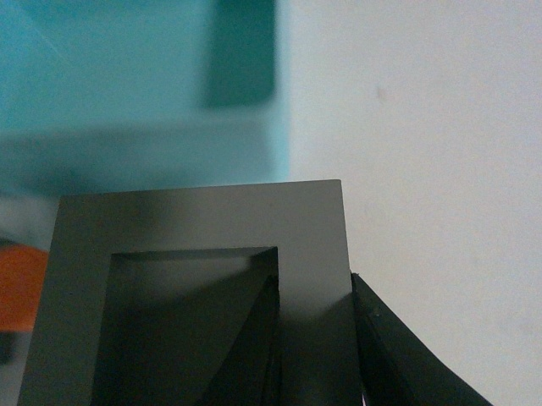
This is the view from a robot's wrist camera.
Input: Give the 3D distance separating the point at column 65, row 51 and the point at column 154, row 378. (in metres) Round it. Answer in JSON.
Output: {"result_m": 0.35}
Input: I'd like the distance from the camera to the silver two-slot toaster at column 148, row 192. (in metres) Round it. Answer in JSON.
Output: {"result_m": null}
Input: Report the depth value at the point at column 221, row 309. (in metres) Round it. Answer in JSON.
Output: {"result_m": 0.11}
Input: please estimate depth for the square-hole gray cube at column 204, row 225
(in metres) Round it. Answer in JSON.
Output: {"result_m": 0.10}
